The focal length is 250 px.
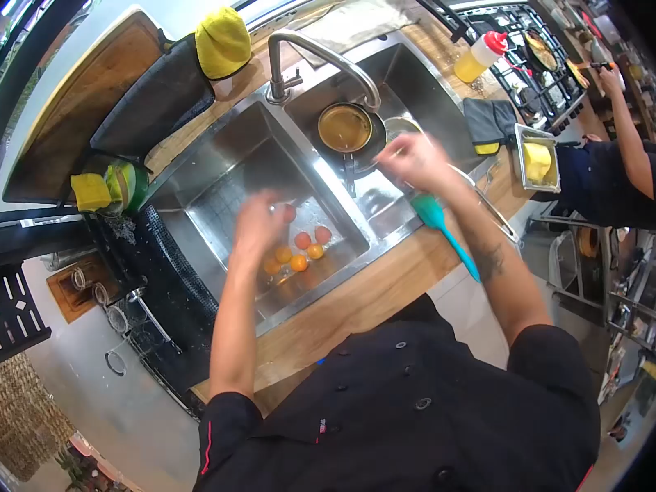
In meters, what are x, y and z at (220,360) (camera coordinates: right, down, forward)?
(-0.179, 0.196, 0.370)

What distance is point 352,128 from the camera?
64.3cm

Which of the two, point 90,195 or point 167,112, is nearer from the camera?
point 90,195

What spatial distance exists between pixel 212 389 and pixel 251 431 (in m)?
0.14

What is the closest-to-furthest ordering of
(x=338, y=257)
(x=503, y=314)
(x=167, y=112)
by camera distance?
(x=503, y=314)
(x=167, y=112)
(x=338, y=257)

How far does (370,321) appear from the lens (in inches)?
21.43

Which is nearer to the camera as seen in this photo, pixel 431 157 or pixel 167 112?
pixel 431 157

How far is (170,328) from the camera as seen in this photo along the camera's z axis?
20.91 inches

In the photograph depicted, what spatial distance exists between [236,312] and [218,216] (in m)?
0.41

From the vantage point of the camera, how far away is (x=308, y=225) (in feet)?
2.31

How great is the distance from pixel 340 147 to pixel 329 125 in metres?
0.07

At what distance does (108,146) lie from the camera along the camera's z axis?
35.2cm

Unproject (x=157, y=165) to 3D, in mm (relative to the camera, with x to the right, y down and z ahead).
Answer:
(-400, -194, 479)

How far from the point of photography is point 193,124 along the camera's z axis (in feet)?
1.52

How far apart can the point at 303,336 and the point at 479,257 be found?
1.325ft

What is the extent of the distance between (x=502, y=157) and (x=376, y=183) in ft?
1.20

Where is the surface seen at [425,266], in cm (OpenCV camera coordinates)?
(21.7, 4.5, 53.3)

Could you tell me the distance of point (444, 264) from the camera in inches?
20.98

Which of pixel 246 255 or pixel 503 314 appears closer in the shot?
pixel 503 314

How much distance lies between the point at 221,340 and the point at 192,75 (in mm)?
534

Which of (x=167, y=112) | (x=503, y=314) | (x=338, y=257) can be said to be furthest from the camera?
(x=338, y=257)

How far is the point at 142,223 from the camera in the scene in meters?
0.50

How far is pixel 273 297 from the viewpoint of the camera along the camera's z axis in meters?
0.82
